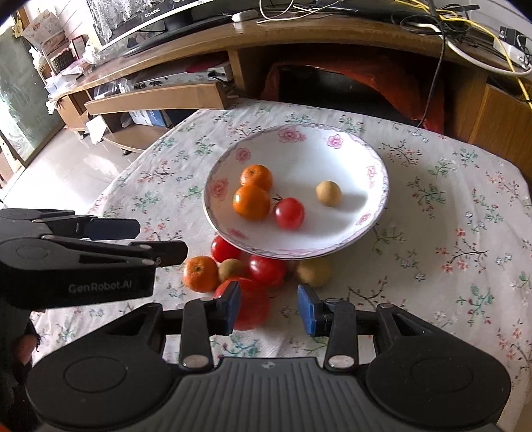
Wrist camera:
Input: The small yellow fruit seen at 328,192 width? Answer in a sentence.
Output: To grasp the small yellow fruit seen at 328,192, the gripper must open about 0.024 metres.
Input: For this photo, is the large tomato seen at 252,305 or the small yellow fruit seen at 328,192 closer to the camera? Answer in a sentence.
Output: In the depth comparison of the large tomato seen at 252,305 and the small yellow fruit seen at 328,192, the closer one is the large tomato.
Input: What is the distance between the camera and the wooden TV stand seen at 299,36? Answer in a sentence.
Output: The z-distance from the camera to the wooden TV stand seen at 299,36 is 0.260 metres.
